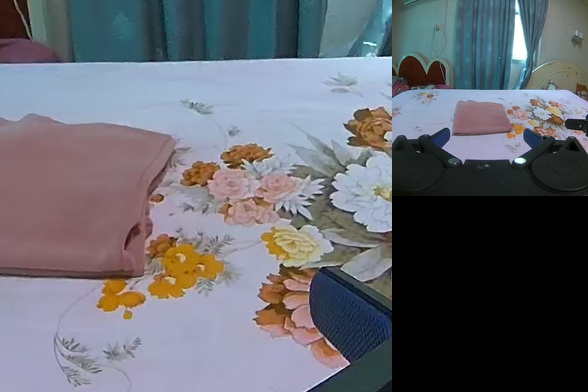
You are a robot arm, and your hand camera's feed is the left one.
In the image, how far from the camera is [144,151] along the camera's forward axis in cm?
59.0

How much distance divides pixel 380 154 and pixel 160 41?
3.825 ft

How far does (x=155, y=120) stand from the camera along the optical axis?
0.709 meters

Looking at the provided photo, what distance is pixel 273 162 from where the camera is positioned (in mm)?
616

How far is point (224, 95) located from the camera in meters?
0.771

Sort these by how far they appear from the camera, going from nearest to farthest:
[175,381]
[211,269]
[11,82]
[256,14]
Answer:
[175,381] < [211,269] < [11,82] < [256,14]

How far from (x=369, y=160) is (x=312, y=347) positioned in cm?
29.9

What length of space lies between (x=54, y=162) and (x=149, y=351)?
10.72 inches

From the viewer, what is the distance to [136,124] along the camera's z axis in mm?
704

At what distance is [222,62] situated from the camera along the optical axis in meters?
0.867

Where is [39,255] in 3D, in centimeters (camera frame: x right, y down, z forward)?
(-13.5, 5.3, 44.7)

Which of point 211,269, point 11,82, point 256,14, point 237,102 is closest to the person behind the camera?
point 211,269

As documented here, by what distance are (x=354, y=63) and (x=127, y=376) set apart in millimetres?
667

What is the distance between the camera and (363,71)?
815 millimetres

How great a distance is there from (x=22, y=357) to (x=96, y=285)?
9.6cm

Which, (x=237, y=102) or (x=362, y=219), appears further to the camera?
(x=237, y=102)

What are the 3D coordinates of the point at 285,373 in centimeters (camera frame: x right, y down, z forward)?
(6.6, 12.9, 36.9)

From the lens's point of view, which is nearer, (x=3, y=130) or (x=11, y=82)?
(x=3, y=130)

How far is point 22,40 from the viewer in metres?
1.679

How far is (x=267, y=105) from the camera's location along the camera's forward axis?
73.4cm

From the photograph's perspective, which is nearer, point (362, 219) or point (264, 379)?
point (264, 379)

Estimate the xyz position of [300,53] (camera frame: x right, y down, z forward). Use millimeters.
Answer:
(329, -432, 1579)

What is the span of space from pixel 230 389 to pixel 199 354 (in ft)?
0.131
